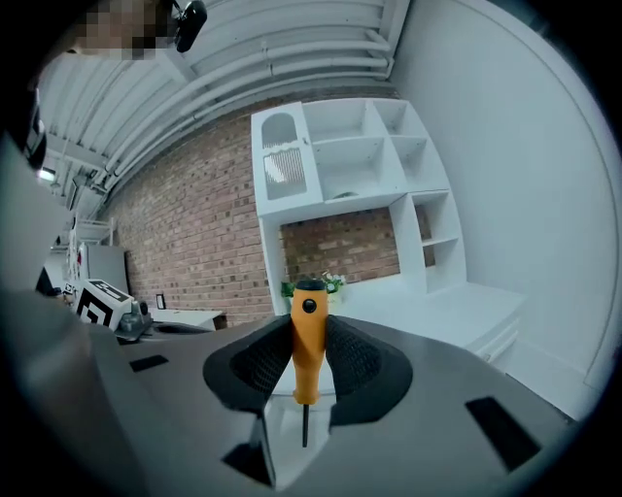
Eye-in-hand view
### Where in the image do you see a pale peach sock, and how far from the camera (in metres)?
No pale peach sock in view, so I can't say.

